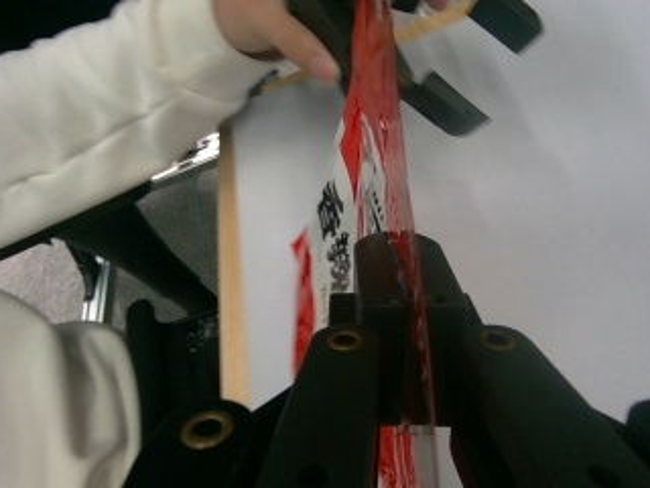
nearer the camera? pixel (256, 299) or pixel (388, 285)
=> pixel (388, 285)
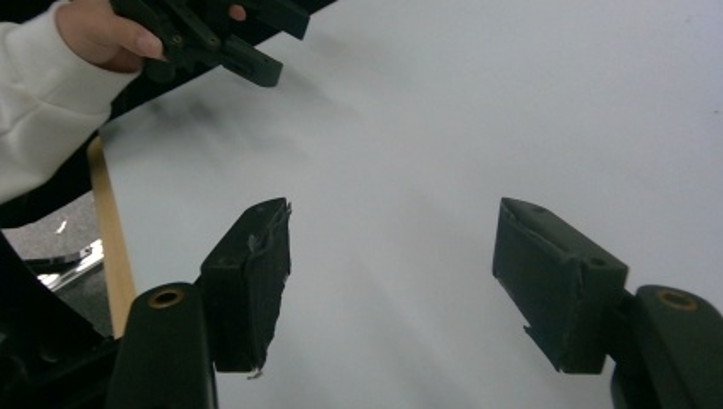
nearer the camera? pixel (503, 305) or pixel (277, 222)
=> pixel (277, 222)
